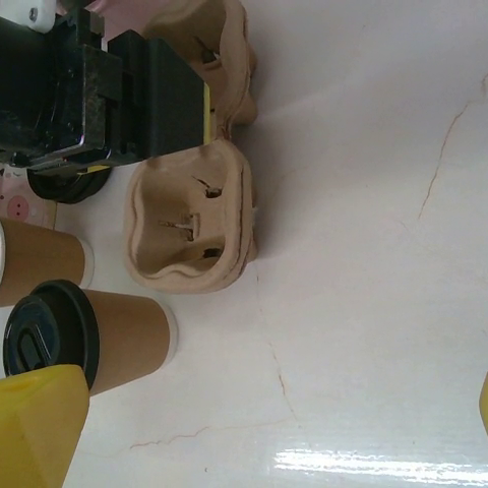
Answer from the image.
> Seen from behind a backlit sign showing this photo, does the coffee seen at (109,341) appear to the right or left of the open brown cup seen at (26,260)?
A. right
B. left
B
> Passing an item from the spot of the carrier seen at (194,218) to the spot of the coffee seen at (109,341), which image direction does it move: left or right?
A. right
B. left
B
> If the robot visits the open brown cup seen at (26,260) first and then the carrier seen at (194,218), which way does it travel between them, right or left?
A. left
B. right
B
